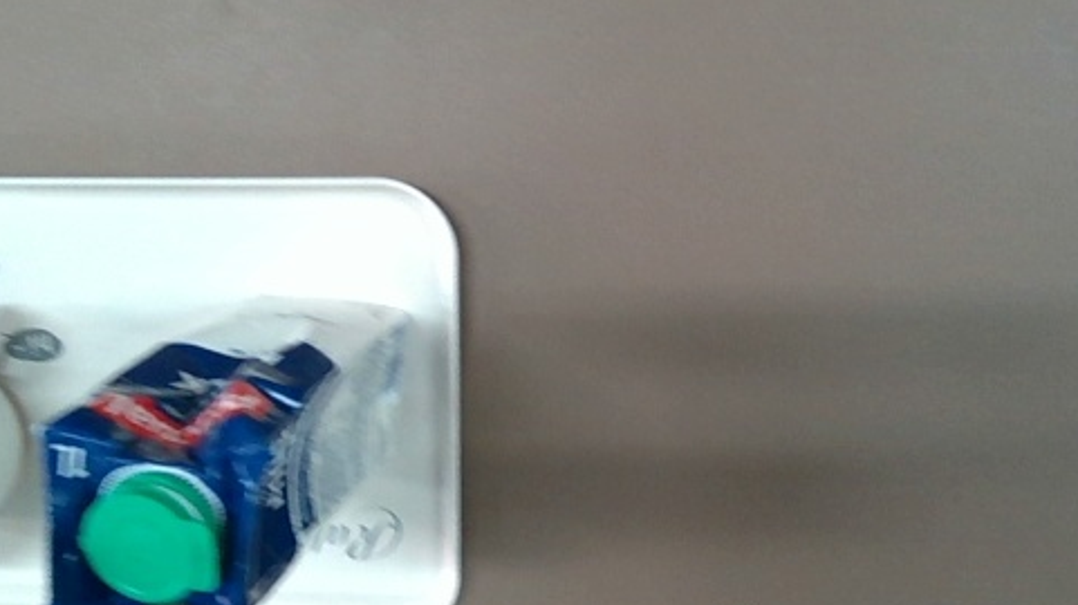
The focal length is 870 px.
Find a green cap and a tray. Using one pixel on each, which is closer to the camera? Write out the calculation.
Green cap: at (149, 536), depth ≈ 21.2 cm
Tray: at (79, 270), depth ≈ 39.9 cm
Comparison: 21.2 < 39.9
Closer: green cap
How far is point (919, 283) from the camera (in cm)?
39.0
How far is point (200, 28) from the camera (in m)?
0.379
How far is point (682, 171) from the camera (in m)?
0.384
